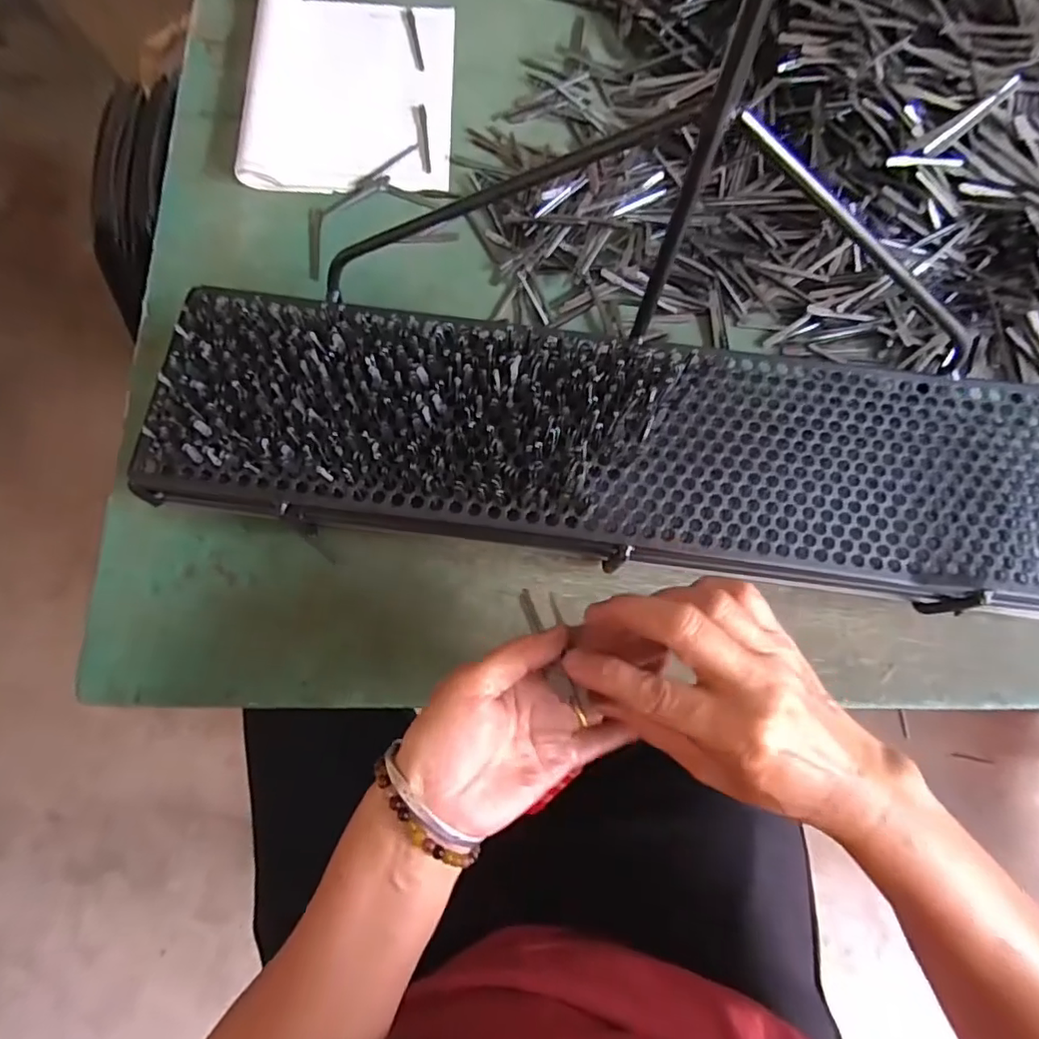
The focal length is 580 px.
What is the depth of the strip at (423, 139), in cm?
49.4
